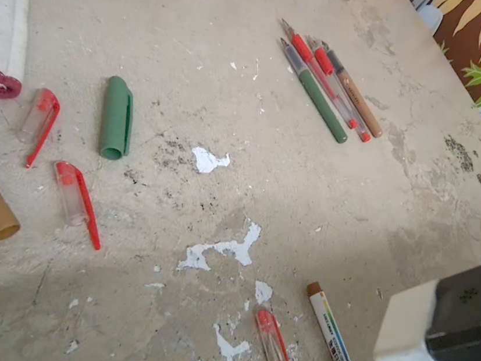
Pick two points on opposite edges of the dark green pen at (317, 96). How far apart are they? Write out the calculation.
Actual size ≈ 12.6 cm
Endpoints: (281, 38), (345, 141)
Size in the image = √((345 − 281)² + (141 − 38)²) = 121 px
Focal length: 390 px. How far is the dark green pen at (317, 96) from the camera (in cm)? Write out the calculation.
Distance from the camera = focal length × actual size ÷ size in the image = 390 × 12.6 ÷ 121 = 40.6 cm
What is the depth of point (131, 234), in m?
0.227
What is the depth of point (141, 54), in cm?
29.7
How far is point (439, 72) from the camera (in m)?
0.635
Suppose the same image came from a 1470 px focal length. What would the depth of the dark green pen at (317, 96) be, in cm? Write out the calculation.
Distance from the camera = focal length × actual size ÷ size in the image = 1470 × 12.6 ÷ 121 = 153.1 cm
